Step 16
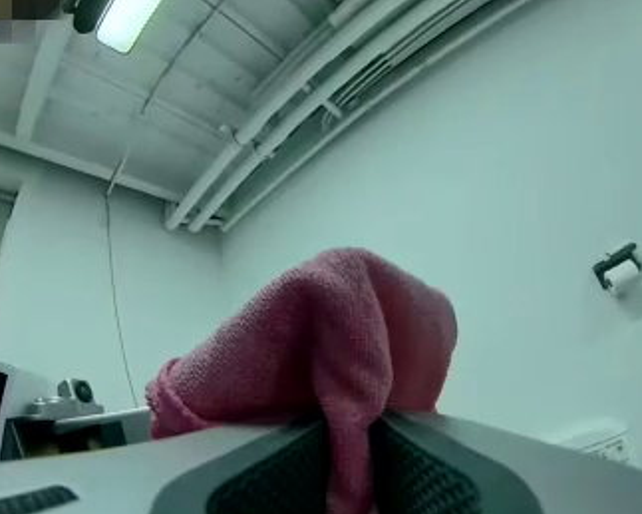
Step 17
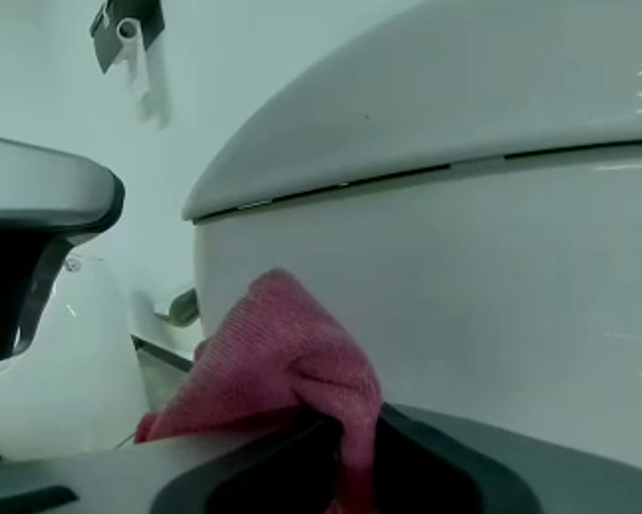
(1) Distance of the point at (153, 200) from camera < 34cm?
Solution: No.
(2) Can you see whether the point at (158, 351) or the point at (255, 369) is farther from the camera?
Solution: point at (158, 351)
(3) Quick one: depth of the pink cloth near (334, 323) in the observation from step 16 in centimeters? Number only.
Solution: 10
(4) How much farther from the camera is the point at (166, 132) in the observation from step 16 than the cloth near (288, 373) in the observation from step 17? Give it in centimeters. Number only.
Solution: 186
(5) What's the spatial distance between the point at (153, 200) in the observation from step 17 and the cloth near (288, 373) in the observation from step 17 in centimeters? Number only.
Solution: 84
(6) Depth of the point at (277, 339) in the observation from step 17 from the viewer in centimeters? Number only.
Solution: 10
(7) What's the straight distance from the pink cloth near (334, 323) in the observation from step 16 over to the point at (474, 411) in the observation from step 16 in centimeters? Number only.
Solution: 133
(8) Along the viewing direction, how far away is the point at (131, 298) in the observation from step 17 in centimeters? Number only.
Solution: 123
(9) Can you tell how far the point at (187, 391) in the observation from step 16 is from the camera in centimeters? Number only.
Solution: 10
